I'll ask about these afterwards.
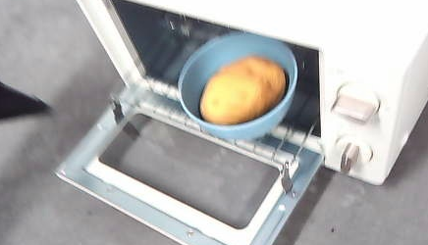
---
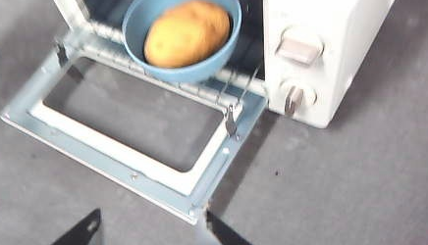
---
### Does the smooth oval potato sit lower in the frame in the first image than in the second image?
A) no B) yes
B

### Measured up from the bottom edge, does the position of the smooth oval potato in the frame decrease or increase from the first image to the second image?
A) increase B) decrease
A

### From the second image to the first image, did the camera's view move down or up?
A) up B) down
A

